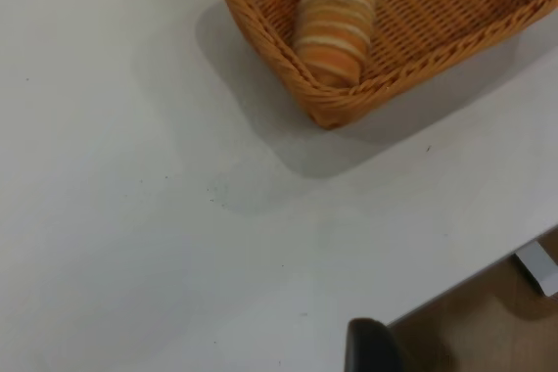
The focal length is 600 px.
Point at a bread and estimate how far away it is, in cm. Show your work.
Position in the image: (335, 23)
Opposite edges: (296, 27), (370, 37)
Size in the image = √((370 − 296)² + (37 − 27)²) = 75 px
Physical size ≈ 5.8 cm
Depth = focal length × physical size / size in the image = 600 × 5.8 / 75 = 46.4 cm
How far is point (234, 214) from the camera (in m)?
0.443
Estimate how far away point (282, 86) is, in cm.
50.4
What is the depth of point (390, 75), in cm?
39.3
